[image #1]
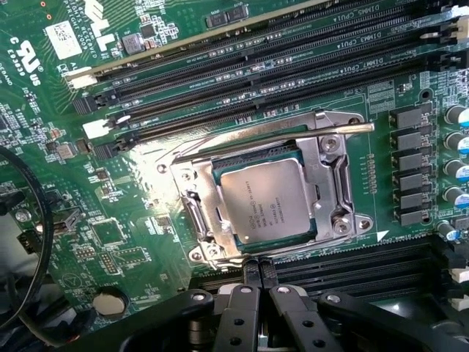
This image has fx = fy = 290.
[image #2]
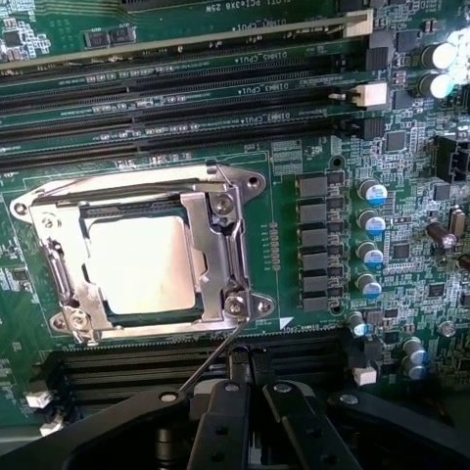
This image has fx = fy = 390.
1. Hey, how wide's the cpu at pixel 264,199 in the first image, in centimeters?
4.0 centimeters
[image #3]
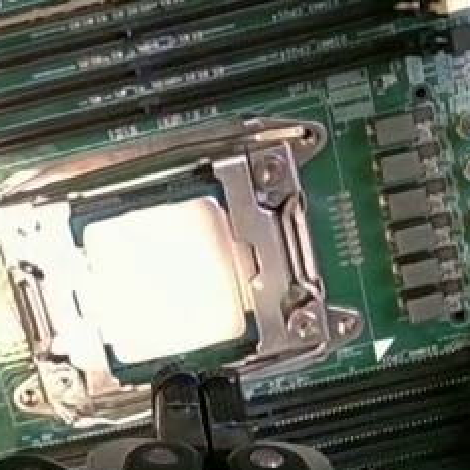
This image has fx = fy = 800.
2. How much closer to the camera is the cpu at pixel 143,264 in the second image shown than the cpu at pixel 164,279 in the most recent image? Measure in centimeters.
6.0 centimeters
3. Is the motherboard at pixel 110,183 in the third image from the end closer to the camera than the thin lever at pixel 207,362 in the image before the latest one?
yes
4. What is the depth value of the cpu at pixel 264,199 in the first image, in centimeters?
14.1 centimeters
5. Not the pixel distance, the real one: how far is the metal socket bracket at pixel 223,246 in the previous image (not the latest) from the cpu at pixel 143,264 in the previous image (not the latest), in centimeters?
3.3 centimeters
